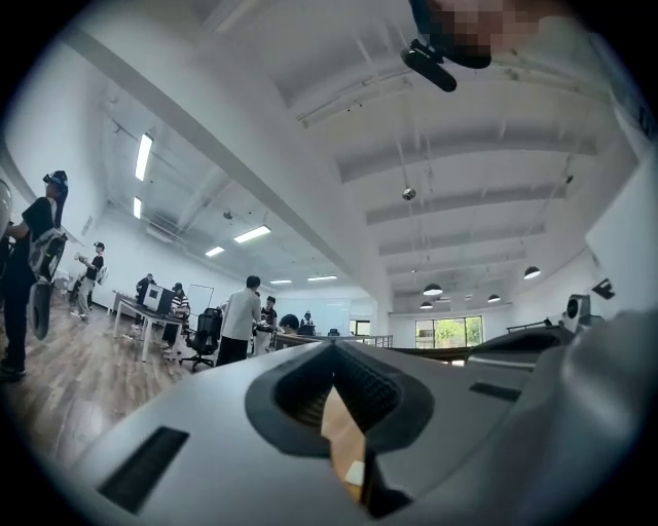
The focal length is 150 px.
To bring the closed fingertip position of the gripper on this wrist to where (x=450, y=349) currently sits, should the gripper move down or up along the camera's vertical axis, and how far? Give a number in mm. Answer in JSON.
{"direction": "down", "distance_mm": 430}

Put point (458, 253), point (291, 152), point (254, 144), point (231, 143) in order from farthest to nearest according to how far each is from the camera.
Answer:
1. point (458, 253)
2. point (291, 152)
3. point (254, 144)
4. point (231, 143)

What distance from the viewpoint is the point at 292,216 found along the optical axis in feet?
4.92

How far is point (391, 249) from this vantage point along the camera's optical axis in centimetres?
424.6

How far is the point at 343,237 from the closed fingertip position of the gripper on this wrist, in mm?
2343

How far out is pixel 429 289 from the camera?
3443 mm

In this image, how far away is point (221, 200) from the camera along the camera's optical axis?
3009 millimetres

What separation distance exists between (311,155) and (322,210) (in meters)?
0.74

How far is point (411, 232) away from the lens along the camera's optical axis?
3496mm

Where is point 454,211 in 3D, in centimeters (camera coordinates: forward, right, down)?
(274.3, 272.7, -113.8)

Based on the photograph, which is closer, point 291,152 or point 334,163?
point 291,152

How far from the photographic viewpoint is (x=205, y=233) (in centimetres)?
416.9

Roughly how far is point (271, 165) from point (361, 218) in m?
2.40

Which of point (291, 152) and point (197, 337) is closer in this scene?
point (291, 152)

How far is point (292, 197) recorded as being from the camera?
4.675ft

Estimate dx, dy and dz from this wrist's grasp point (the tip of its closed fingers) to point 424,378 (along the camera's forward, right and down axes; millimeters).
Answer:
(-59, 32, -4)

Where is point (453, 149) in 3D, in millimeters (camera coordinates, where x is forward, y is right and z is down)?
(1624, 1853, -1700)

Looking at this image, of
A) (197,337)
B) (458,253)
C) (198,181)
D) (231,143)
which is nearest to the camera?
(231,143)

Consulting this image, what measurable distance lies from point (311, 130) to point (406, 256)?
396.1 centimetres

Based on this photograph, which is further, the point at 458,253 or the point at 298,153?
the point at 458,253

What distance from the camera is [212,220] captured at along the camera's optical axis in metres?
3.59

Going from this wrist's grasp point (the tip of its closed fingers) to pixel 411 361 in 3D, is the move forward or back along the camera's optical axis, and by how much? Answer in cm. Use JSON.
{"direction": "back", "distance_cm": 4.4}

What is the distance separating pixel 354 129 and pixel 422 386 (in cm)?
260.4

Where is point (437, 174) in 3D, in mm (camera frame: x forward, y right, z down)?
(2178, 1893, -1568)

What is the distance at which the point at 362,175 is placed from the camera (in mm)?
2314

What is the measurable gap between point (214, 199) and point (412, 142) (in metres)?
4.02

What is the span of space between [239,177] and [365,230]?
286.1cm
